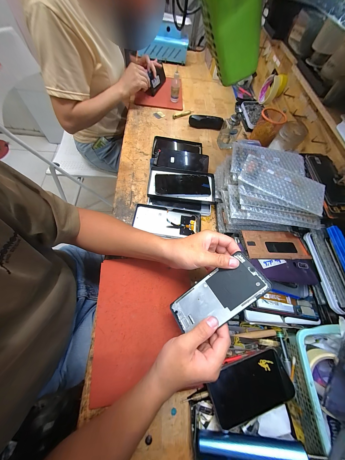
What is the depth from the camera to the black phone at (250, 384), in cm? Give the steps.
Edges: (213, 407), (286, 371)
True size across the line of sight ≈ 14.9 cm
Size in pixels = √((286 − 213)² + (407 − 371)²) = 81 px
Focal length ≈ 160 px
Distance from the camera = focal length × true size / size in pixels = 160 × 14.9 / 81 = 29.4 cm
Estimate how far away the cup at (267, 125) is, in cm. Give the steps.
Edges: (282, 111), (261, 146)
True size across the line of sight ≈ 15.1 cm
Size in pixels = √((282 − 261)² + (146 − 111)²) = 41 px
Distance from the camera = focal length × true size / size in pixels = 160 × 15.1 / 41 = 58.9 cm
